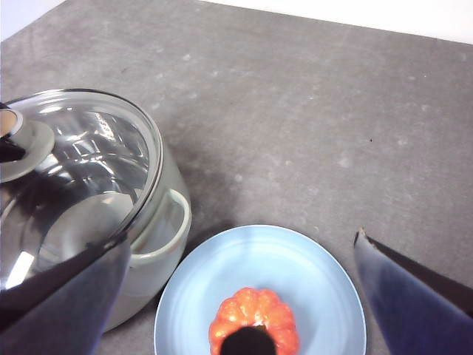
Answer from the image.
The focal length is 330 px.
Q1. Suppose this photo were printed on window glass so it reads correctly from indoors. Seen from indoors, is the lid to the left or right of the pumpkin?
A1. left

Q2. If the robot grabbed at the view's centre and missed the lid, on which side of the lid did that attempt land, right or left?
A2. right

